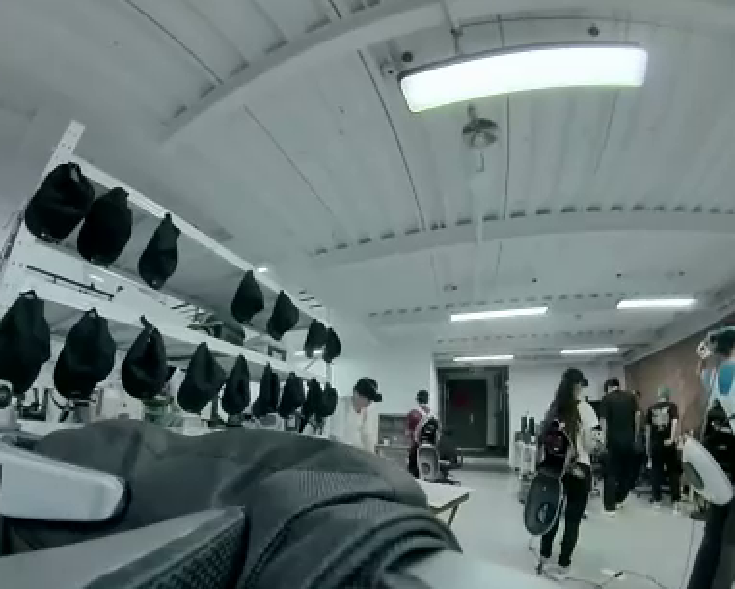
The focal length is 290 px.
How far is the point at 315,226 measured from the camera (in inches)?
111.45

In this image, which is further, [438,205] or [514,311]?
[514,311]

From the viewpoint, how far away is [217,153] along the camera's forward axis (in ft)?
6.171

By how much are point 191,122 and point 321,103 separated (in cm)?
75.7

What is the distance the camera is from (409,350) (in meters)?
5.078

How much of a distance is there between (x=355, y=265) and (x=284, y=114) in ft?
5.565

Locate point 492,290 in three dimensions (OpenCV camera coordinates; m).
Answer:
(1.716, -0.092, 4.154)

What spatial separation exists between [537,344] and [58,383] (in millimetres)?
6165

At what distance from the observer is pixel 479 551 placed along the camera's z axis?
2059mm

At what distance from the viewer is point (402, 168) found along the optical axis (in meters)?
2.260

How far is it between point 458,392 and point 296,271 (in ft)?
13.071

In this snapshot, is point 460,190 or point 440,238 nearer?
point 460,190

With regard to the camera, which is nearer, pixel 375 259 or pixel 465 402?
pixel 375 259

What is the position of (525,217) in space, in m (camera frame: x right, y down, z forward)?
(1.440, -0.724, 2.722)

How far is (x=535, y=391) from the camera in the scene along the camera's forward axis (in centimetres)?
505.3

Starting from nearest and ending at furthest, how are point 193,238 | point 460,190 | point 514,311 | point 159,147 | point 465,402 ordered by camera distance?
point 193,238 → point 159,147 → point 460,190 → point 514,311 → point 465,402

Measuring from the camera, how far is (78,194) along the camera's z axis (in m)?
0.546

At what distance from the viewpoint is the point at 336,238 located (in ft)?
9.930

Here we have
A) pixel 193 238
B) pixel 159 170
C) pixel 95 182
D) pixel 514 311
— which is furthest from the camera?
pixel 514 311

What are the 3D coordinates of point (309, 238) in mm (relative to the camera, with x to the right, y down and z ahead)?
(-565, -580, 2988)

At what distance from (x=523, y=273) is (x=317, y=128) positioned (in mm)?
2960

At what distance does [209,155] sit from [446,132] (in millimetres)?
1609

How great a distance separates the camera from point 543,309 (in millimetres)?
3605
